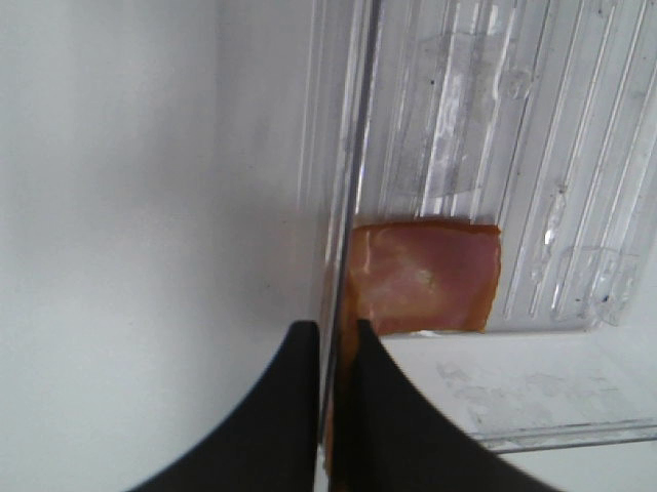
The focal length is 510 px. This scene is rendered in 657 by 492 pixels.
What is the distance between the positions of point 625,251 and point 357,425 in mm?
156

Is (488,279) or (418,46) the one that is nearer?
(418,46)

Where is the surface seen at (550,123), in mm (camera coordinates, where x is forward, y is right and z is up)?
(169, 74, 33)

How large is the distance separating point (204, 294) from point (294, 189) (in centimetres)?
4.5

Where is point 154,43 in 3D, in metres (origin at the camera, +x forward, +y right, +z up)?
(0.137, -0.046, 0.048)

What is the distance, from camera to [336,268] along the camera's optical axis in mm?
172

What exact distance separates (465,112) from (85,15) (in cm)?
11.2

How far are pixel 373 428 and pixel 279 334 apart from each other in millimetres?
105

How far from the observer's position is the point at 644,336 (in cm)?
21.3

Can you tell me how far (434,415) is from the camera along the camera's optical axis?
78 mm

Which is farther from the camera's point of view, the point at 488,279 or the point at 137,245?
the point at 488,279

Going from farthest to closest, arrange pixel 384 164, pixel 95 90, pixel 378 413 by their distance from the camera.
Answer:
pixel 384 164
pixel 95 90
pixel 378 413

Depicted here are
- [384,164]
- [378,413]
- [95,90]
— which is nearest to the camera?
[378,413]

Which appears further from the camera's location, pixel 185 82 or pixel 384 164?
pixel 384 164

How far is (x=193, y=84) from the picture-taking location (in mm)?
142

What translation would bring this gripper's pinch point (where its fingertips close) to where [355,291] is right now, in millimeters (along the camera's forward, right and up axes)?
(47, 10, 9)

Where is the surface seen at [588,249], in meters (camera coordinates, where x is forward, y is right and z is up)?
(0.190, 0.098, -0.010)

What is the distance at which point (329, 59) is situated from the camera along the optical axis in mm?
147

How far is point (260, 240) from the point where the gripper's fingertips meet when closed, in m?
0.05

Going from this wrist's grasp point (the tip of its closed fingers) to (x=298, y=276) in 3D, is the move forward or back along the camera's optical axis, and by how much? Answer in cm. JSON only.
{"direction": "forward", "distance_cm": 4.9}

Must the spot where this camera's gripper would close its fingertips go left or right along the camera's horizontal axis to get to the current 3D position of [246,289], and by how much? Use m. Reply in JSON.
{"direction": "left", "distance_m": 0.026}

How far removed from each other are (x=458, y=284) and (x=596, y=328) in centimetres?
7.2

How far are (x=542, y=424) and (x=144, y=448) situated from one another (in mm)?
134

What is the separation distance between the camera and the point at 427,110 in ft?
0.52

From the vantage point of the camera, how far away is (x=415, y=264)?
170 mm

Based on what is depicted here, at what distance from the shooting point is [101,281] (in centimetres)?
15.6

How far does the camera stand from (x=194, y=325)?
16.8cm
